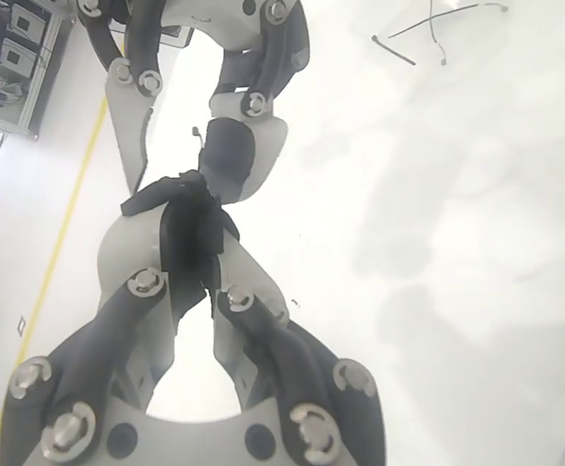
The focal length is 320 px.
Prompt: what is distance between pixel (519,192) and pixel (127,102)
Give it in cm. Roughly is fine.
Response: 32 centimetres

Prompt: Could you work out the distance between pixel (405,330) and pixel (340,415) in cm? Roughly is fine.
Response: 29 centimetres

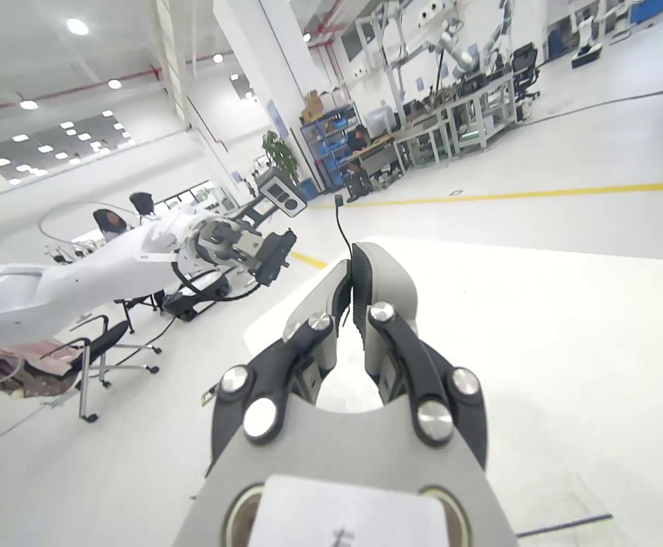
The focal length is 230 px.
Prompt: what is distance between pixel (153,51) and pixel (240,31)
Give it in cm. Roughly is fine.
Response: 372 centimetres

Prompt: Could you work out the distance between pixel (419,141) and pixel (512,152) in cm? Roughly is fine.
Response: 161 centimetres

